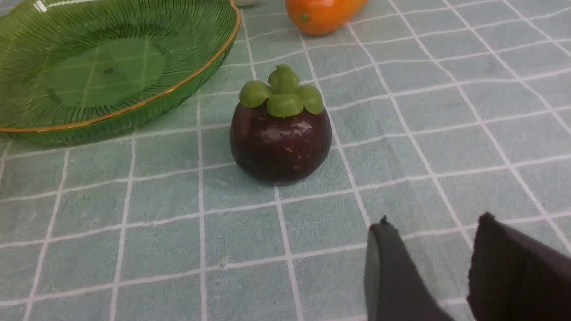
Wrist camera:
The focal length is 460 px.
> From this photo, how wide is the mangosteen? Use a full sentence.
For the mangosteen, the width is 6.0 cm.
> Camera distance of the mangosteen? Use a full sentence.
The mangosteen sits 26.1 cm from the camera.
